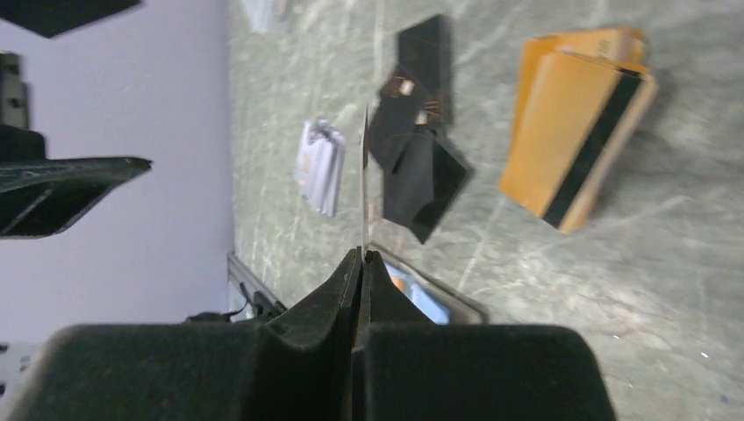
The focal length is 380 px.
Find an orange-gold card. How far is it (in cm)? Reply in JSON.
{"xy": [592, 96], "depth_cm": 19.3}
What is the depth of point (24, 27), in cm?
20.6
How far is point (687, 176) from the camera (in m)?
0.178
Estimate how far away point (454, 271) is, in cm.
30.5
